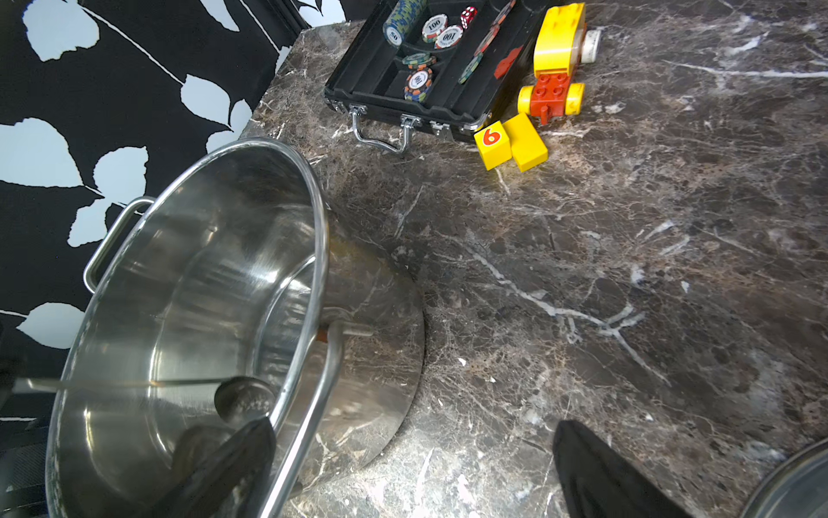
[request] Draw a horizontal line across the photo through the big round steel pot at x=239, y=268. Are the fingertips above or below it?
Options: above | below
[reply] below
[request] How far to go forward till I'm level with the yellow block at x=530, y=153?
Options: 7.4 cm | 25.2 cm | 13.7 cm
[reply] 25.2 cm
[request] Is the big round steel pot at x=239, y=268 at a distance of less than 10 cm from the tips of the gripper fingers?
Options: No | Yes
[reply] No
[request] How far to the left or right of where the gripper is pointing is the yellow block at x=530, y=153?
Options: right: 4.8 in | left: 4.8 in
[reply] right: 4.8 in
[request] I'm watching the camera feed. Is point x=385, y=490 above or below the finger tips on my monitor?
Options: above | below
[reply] below
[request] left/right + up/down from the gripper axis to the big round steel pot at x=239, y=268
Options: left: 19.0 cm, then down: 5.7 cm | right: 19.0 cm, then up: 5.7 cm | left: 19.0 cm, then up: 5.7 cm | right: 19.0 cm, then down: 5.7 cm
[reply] left: 19.0 cm, then down: 5.7 cm
